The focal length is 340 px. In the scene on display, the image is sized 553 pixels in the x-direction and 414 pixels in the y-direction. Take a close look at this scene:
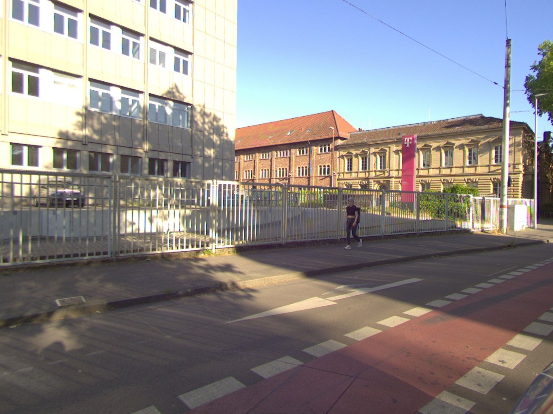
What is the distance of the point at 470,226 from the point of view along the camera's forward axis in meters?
18.0

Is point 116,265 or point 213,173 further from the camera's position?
point 213,173

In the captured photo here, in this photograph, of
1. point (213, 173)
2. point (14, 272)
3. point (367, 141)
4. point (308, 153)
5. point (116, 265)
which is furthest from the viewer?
point (308, 153)

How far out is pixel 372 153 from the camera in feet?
165

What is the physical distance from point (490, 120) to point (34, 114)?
1828 inches

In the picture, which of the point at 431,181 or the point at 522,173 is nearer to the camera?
the point at 522,173

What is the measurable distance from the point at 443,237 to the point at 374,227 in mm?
3137

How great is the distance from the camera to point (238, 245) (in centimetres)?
989

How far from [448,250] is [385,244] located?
201 cm

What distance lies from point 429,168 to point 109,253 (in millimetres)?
44549

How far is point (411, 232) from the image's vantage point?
48.9 ft

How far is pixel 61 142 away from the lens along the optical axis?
24.2m

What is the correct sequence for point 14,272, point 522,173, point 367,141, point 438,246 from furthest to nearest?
point 367,141 → point 522,173 → point 438,246 → point 14,272

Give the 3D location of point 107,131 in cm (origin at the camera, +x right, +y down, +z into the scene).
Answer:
(-1313, -563, 2659)

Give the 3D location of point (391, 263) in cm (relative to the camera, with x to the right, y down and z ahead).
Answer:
(314, 149, 941)

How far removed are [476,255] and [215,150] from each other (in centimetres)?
2702

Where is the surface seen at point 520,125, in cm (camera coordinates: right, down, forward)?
(2710, -877, 3805)

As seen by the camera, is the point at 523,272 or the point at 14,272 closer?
the point at 14,272

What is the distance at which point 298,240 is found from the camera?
11208 millimetres

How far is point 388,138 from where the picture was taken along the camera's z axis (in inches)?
1899

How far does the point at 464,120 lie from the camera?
146 ft

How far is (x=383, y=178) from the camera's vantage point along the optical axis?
161ft

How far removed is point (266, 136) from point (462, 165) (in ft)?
117
